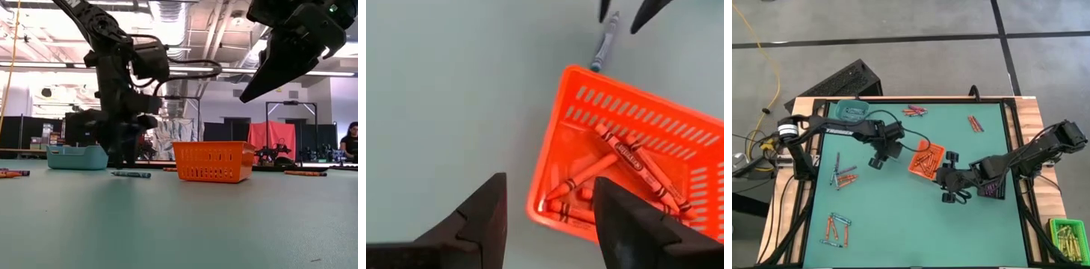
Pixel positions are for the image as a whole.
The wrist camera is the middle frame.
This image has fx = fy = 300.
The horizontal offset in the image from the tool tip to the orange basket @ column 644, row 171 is 8.3 cm right.
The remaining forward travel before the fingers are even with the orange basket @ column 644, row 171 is 11.1 cm.
